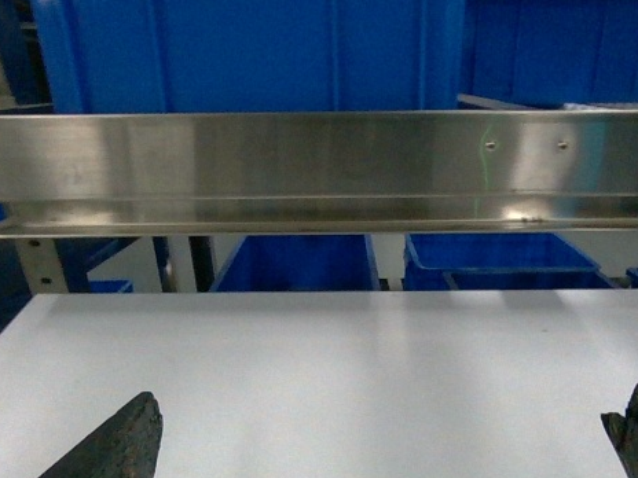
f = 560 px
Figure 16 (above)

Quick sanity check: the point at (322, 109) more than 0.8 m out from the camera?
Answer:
No.
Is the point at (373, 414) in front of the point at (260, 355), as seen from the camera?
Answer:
Yes.
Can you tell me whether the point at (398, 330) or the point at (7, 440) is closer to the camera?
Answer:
The point at (7, 440).
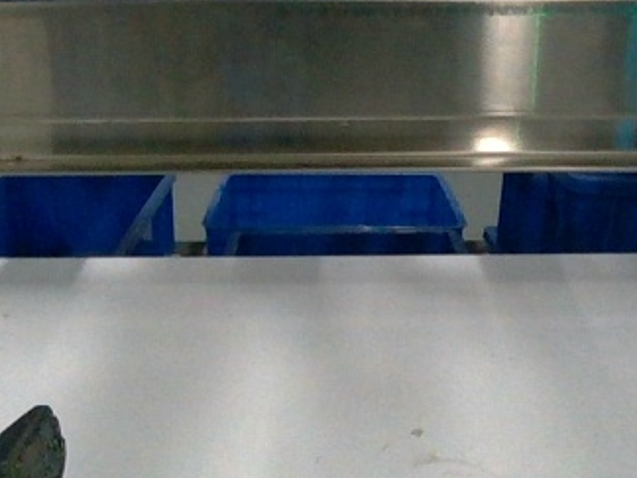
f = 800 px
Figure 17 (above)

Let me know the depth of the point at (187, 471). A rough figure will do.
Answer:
0.37 m.
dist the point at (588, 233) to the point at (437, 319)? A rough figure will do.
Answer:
0.41 m.
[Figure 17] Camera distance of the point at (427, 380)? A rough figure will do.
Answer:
0.43 m.
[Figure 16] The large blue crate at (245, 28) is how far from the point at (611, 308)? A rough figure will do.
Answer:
0.40 m.
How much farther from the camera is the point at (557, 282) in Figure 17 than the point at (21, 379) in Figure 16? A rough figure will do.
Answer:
0.07 m.
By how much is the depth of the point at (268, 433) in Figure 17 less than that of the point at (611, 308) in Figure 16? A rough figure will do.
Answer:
0.11 m.
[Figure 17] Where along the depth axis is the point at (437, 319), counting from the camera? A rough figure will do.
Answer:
0.48 m.
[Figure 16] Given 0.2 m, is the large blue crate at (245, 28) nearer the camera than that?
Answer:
No.
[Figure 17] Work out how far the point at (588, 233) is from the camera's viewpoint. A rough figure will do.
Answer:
0.83 m.
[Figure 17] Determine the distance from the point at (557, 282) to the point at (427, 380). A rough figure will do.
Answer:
0.14 m.
